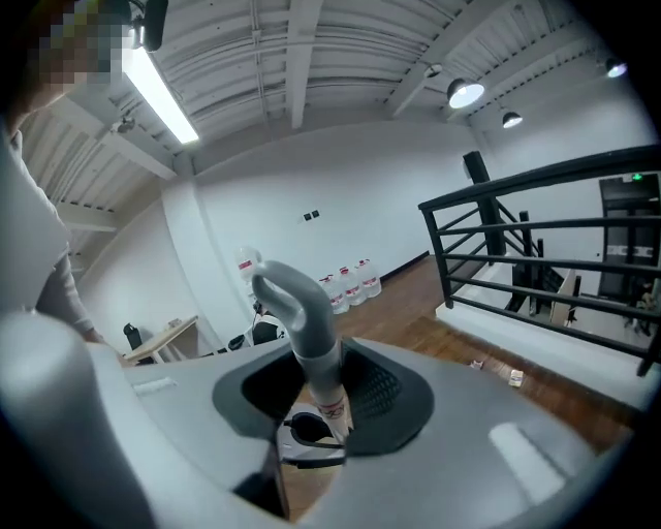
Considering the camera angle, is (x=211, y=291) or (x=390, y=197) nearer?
(x=211, y=291)

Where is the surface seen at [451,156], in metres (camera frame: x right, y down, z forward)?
(2.840, -2.330, 2.579)

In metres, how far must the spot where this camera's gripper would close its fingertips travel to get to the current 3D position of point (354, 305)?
2.155

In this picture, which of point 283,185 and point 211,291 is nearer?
point 211,291

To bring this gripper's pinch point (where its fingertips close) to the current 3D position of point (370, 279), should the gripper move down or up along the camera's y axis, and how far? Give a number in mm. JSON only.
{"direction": "down", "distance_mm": 227}

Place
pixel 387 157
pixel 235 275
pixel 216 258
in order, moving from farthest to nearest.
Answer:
1. pixel 387 157
2. pixel 235 275
3. pixel 216 258

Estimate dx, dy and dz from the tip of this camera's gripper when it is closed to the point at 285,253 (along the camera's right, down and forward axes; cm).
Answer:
(-55.5, -13.5, 201.7)

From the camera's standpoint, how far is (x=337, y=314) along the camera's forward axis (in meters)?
2.088

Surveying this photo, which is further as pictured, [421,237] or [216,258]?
[421,237]

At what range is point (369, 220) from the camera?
7.574 feet

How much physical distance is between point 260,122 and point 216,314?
2.807 m

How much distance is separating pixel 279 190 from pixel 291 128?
102.5 cm

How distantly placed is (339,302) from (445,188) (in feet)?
10.086

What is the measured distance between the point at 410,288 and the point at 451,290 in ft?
2.831

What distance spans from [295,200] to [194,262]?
1593mm

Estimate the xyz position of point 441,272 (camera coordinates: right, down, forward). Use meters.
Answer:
(0.888, 0.098, 1.043)

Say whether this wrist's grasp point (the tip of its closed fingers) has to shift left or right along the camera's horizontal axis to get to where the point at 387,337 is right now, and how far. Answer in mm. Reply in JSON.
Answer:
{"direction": "right", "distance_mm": 566}

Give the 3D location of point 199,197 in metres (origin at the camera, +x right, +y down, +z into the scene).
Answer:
(-1.763, -0.862, 1.749)

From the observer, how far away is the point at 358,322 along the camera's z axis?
170.8 cm

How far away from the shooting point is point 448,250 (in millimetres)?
1018

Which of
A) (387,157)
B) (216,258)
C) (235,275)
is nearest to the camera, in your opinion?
(216,258)

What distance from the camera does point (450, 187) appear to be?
8.524 feet

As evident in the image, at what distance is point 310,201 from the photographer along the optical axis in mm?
2121

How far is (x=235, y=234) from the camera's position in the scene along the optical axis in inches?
76.67

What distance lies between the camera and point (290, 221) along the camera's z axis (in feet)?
6.879

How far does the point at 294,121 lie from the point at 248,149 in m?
0.767

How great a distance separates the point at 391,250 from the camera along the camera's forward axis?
95.54 inches
